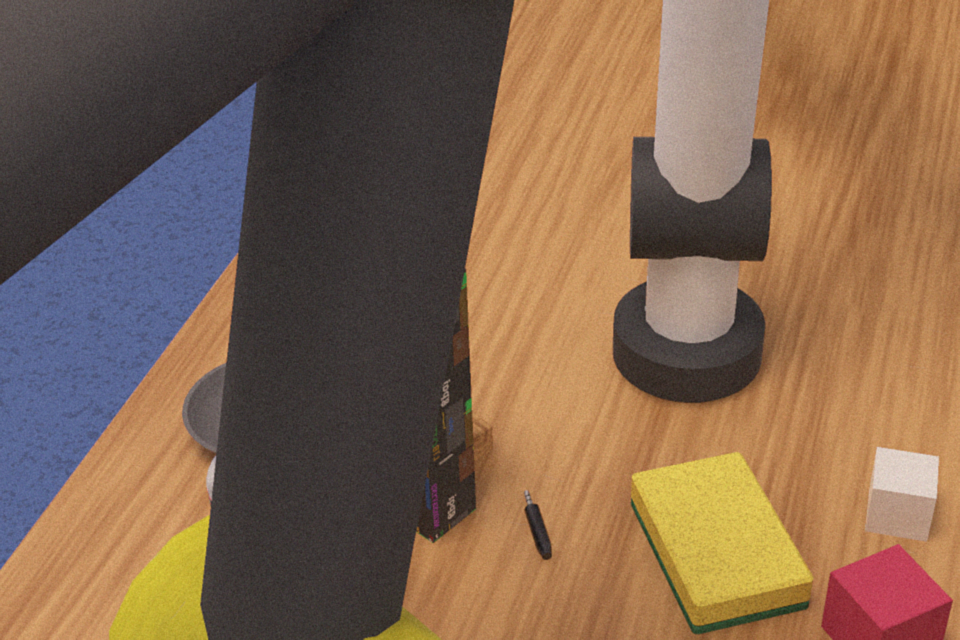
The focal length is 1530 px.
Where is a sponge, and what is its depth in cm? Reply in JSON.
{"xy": [720, 543], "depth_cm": 81.4}
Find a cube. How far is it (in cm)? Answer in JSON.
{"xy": [885, 600], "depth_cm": 75.7}
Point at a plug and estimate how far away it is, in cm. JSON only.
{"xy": [537, 528], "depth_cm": 84.9}
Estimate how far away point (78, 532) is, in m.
0.868
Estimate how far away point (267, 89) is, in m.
0.481
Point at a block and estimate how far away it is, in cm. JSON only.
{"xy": [902, 494], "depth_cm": 82.9}
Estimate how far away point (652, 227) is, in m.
0.870
